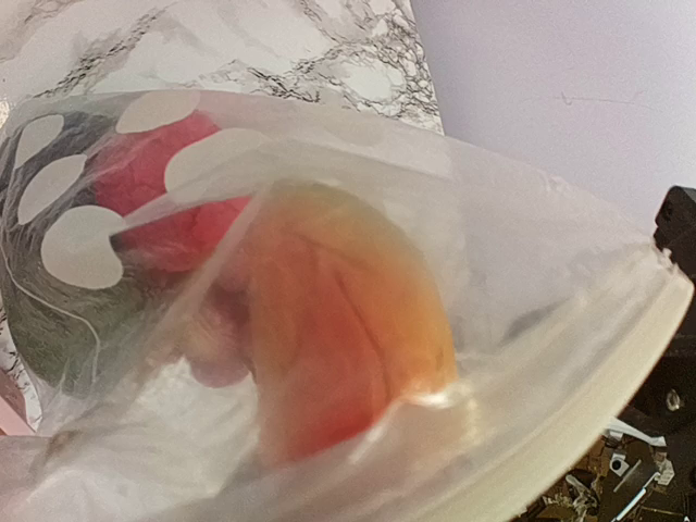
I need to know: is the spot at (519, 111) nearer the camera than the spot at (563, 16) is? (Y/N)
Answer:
N
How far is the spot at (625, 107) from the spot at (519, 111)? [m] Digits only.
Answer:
0.15
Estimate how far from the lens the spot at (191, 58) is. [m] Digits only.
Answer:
0.22
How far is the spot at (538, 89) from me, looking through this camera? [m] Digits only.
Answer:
0.41
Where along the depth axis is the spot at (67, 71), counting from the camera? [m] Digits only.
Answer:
0.16
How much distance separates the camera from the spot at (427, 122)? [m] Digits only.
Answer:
0.46
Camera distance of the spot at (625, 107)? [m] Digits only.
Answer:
0.35
